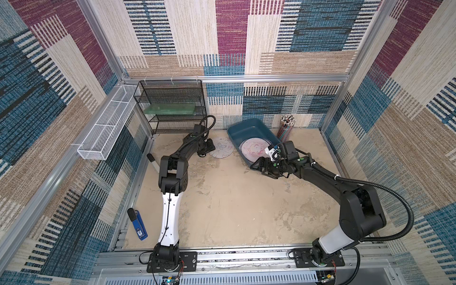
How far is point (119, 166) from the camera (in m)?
0.93
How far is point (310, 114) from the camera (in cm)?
118.6
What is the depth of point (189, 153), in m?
0.73
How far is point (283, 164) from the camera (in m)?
0.75
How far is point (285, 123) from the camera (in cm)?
101.9
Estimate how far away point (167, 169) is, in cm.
65.1
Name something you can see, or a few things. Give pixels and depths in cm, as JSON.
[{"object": "cup of colored pencils", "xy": [287, 121], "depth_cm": 102.9}, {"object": "blue handheld device", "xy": [134, 215], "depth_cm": 83.7}, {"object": "green board on shelf", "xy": [155, 109], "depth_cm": 99.7}]
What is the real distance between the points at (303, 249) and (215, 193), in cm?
47.5
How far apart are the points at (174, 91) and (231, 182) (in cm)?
61.6
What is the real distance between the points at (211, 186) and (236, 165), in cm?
18.9
